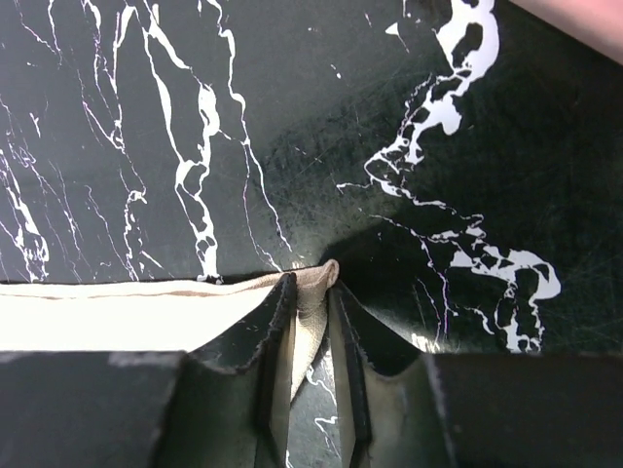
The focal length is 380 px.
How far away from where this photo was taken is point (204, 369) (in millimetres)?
40

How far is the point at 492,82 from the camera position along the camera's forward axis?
10.6 cm

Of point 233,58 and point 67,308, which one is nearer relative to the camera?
point 233,58

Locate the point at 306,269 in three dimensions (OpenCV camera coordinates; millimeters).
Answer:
(-4, 13, 156)

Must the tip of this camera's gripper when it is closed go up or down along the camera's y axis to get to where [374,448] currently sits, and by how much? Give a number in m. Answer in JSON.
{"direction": "down", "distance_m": 0.017}

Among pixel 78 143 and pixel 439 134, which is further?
pixel 78 143

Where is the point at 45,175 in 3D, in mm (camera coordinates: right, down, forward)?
(-184, -43, 257)

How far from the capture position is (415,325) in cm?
13.8

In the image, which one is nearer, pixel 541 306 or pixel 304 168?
pixel 541 306

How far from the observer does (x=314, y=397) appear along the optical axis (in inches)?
6.90

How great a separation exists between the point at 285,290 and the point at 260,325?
3.4 centimetres

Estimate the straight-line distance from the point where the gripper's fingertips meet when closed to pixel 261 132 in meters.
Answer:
0.065

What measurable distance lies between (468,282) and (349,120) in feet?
0.220

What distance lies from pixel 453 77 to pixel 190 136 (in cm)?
11.6

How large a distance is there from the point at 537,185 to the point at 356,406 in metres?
0.078

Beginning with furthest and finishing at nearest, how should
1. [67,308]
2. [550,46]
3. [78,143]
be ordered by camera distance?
1. [67,308]
2. [78,143]
3. [550,46]

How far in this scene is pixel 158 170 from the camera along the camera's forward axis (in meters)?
0.192

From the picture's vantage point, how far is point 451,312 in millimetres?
130

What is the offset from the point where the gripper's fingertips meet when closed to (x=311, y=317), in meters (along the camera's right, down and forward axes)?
(0.000, 0.013, 0.006)

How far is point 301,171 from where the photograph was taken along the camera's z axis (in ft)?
0.482

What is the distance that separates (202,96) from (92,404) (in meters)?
0.155

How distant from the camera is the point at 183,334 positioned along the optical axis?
0.706 ft

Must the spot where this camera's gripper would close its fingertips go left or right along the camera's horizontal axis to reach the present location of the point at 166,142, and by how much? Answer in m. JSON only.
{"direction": "left", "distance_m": 0.070}

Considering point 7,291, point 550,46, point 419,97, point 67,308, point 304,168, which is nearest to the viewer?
point 550,46

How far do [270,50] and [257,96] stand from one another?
17mm

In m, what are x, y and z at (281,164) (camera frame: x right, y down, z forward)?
(-0.013, -0.029, 0.151)

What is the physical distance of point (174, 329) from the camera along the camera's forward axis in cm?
21.8
